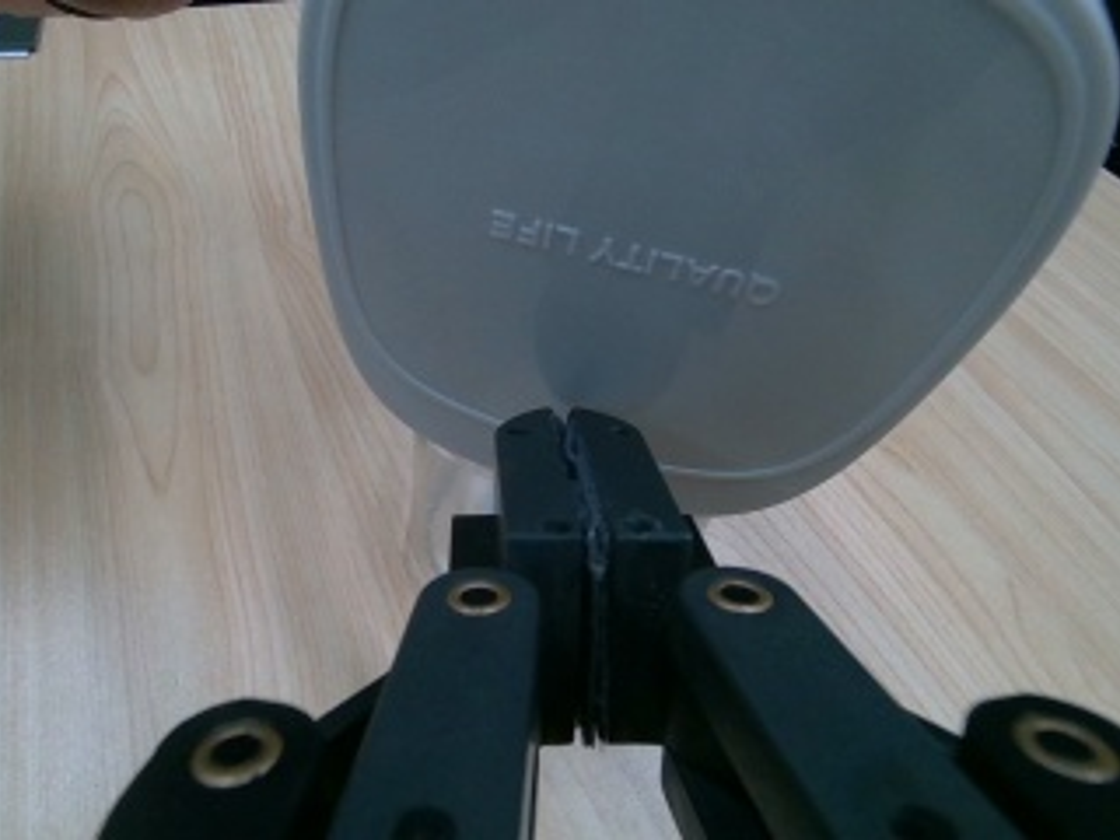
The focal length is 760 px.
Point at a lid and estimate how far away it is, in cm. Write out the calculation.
Location: (694, 215)
Edge pixels: (323, 257), (1044, 257)
Span in pixels = 1044 - 323 = 721 px
True span: about 8.7 cm
Distance from the camera = focal length * true span / span in pixels = 760 * 8.7 / 721 = 9.2 cm
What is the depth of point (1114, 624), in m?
0.23
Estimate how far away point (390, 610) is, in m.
0.21
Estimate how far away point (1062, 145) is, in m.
0.08
